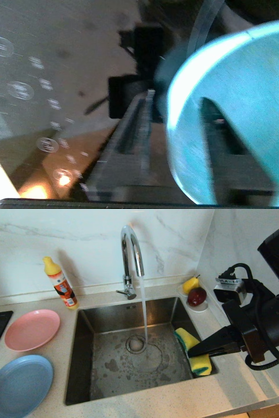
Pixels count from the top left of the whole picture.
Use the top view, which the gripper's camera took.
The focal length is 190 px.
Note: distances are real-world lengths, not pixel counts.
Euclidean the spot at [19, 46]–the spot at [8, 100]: 46 mm
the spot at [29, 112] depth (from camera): 171 mm
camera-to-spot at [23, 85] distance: 164 mm
